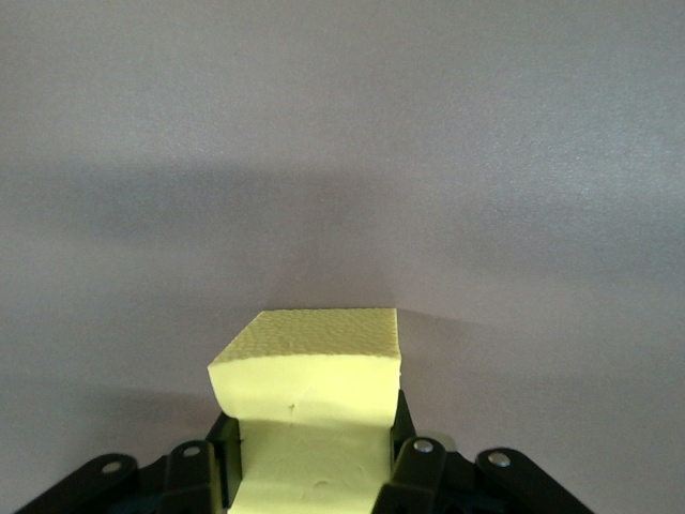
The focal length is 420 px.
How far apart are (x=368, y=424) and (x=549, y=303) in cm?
9.7

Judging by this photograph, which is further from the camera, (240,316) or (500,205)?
(240,316)

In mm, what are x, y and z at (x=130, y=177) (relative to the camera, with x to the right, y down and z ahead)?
(-94, -36, 180)

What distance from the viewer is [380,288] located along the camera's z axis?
179 mm

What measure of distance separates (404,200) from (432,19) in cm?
7.0

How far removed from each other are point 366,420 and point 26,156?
0.185m

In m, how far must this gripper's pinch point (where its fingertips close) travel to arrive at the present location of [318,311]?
0.040

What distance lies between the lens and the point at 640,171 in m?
0.160

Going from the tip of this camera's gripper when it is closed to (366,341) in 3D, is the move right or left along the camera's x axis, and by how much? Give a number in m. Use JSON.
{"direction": "right", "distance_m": 0.018}

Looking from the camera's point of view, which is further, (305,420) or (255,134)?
(255,134)

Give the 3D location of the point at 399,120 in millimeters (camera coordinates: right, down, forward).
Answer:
(22, -55, 165)

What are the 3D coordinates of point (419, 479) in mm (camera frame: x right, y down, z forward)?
(18, 52, 98)

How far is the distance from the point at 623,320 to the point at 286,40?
0.180 m

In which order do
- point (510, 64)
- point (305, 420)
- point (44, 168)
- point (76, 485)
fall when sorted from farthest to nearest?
point (44, 168) → point (510, 64) → point (305, 420) → point (76, 485)

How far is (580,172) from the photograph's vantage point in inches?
6.40

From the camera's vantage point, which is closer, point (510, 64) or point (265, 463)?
point (265, 463)

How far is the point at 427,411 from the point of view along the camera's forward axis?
7.40 inches

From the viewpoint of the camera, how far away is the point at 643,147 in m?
0.159

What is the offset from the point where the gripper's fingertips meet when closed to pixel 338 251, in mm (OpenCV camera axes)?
(8, -63, 14)

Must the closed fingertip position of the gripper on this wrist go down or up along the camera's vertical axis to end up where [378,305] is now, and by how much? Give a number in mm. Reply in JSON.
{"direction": "up", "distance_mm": 39}

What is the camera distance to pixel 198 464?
107 mm

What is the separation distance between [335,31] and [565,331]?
0.509 ft

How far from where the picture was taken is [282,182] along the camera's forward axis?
17.5cm

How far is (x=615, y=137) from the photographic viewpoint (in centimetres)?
15.9

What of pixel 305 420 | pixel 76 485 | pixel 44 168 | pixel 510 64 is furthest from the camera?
pixel 44 168

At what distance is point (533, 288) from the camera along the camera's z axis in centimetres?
17.3

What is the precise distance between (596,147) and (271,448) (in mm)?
162
